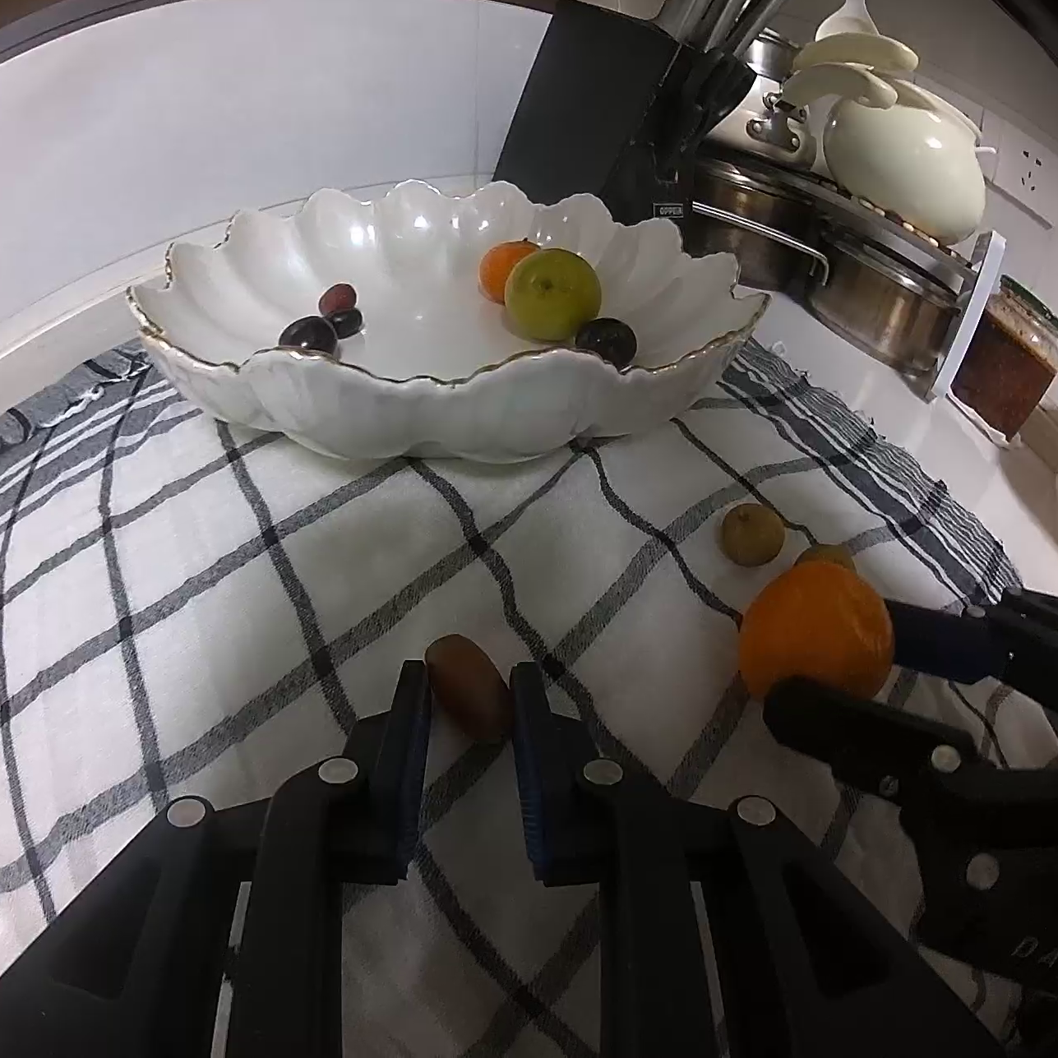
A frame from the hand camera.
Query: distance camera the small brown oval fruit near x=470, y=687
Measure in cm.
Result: 12.0 centimeters or so.
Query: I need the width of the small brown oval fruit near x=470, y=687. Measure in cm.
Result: Looks like 1.8 centimeters.
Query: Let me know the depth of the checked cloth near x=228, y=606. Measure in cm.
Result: 14.7 centimeters or so.
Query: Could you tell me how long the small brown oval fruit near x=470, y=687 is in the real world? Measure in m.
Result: Probably 0.032 meters.
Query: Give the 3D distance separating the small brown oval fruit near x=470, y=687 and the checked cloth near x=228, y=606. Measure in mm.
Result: About 83 millimeters apart.
